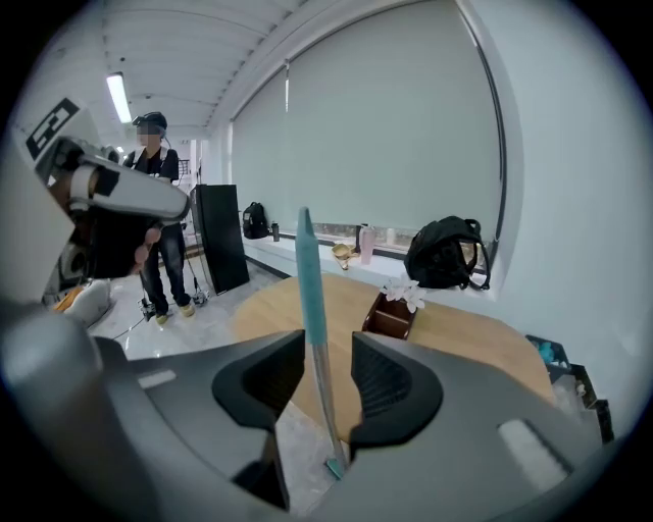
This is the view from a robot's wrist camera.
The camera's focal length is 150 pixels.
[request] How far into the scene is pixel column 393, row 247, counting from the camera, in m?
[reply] Roughly 1.205 m
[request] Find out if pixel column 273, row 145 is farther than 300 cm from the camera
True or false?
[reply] False
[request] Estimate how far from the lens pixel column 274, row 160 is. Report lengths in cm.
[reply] Roughly 150.0 cm
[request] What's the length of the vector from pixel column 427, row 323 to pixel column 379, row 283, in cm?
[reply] Roughly 49.7 cm
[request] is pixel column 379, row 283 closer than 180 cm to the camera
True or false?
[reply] True
